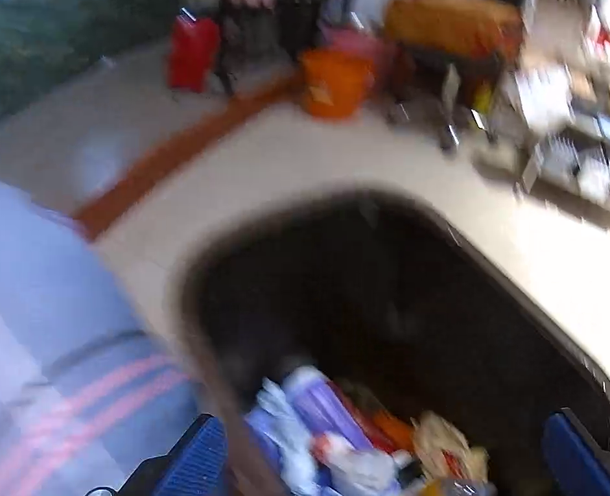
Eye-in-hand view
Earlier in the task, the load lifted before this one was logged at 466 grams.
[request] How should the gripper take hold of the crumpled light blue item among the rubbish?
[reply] Close the jaws gently on a raised fold and lift it slowly, so nearby items aren't dragged along with it.
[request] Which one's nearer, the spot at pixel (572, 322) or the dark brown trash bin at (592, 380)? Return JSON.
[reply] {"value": "dark brown trash bin at (592, 380)"}
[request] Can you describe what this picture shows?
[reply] It is a blurry indoor view from above a large dark container holding mixed rubbish, with a pale floor and various household things behind it.
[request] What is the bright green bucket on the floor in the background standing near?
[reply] The bucket is orange, not green.
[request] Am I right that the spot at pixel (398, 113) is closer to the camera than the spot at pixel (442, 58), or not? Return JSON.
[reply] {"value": false}
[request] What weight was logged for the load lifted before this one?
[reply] The previous load was logged at 466 grams.
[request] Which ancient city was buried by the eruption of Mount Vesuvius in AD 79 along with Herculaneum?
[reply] Pompeii was buried along with Herculaneum in that eruption.
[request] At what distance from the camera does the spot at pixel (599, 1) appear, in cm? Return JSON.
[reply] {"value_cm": 94.8}
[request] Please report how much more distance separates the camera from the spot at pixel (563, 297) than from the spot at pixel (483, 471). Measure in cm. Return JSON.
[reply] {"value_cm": 67.4}
